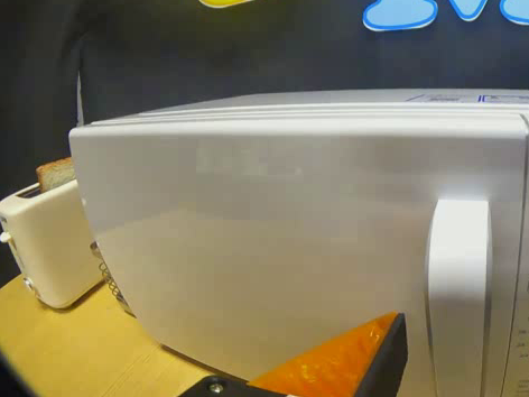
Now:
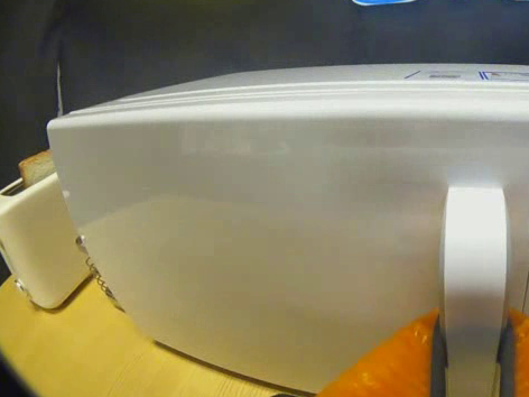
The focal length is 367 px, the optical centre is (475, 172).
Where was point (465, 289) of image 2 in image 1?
[448, 297]
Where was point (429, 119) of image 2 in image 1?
[415, 136]
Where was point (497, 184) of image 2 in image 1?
[482, 197]
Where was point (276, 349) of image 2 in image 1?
[276, 354]
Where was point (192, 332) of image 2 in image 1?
[197, 336]
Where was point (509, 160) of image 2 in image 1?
[493, 175]
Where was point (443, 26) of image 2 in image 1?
[453, 52]
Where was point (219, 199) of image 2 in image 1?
[228, 207]
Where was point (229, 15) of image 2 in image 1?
[246, 37]
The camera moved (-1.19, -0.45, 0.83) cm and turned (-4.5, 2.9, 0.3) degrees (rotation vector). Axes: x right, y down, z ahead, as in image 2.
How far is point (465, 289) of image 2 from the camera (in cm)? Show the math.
Same point in image 1: (448, 297)
Lens distortion: too large to triangulate
Depth ≈ 10.6 cm
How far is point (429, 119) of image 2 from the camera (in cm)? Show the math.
Same point in image 1: (415, 136)
Lens distortion: too large to triangulate
Depth ≈ 10.8 cm
